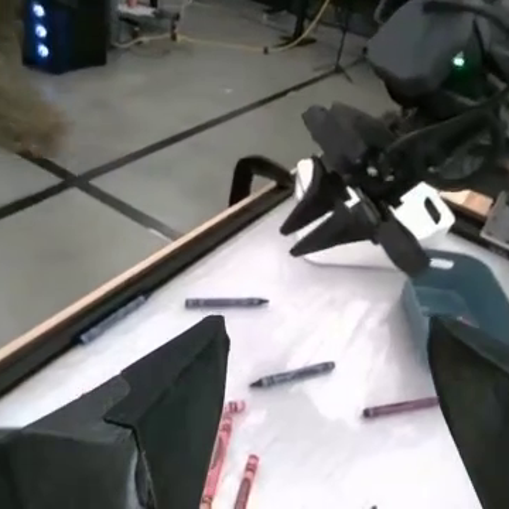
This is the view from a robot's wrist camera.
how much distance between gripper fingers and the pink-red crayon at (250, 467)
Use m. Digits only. 0.29
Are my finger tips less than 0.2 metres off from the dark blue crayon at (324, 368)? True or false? false
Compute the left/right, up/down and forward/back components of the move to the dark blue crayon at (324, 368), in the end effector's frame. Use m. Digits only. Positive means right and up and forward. [0.03, -0.20, 0.30]
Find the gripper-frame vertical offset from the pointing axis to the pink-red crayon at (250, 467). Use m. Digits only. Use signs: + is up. -0.22
